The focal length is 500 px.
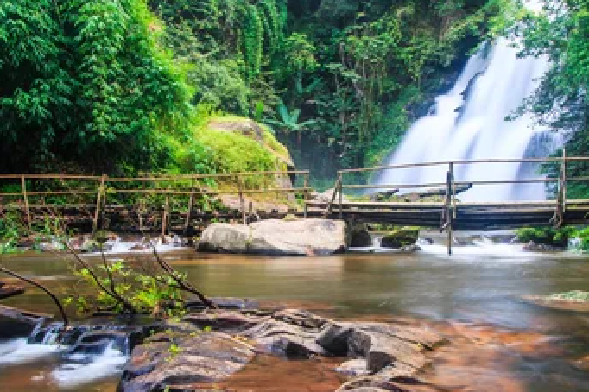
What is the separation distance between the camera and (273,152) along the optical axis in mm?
16154

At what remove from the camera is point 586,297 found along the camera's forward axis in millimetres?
4648

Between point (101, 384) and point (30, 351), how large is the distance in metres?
0.95

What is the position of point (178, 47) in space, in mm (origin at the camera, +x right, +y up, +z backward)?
(-3973, 5092, -17728)

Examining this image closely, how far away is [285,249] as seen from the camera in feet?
30.1

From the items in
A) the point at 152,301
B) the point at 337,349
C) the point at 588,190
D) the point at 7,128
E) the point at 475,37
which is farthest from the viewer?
the point at 475,37

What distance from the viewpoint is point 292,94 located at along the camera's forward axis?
23.8 metres

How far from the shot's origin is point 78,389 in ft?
9.39

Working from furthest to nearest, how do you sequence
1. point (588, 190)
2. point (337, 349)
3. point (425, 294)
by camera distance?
1. point (588, 190)
2. point (425, 294)
3. point (337, 349)

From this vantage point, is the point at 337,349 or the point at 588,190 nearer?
the point at 337,349

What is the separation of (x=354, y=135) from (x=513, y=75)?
7347 millimetres

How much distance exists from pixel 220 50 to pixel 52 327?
56.8ft

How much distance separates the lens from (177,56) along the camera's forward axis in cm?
1782

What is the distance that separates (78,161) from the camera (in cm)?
1174

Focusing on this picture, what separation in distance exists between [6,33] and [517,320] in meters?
9.94

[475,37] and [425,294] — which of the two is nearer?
[425,294]

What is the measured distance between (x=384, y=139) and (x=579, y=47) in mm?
11286

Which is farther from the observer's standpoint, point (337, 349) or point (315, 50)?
point (315, 50)

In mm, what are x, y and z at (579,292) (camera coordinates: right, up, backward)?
(2772, -943, -4733)

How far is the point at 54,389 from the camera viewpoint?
287 centimetres

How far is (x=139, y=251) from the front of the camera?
31.3 feet

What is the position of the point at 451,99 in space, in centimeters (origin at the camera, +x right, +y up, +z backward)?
(626, 381, -1996)

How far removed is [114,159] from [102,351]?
30.1 feet
